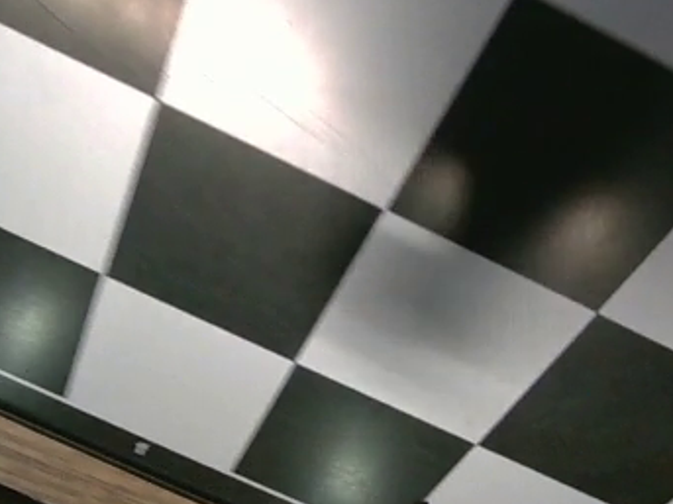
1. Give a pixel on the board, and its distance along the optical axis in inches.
(242, 63), 3.6 in
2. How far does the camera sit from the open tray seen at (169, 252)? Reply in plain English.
The camera can't see the open tray from here.
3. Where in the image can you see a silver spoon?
I don't see any silver spoon in this image.
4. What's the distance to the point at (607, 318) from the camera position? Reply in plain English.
Maybe 4.0 in.
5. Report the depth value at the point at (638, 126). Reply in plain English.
It's roughly 3.4 in from the lens.
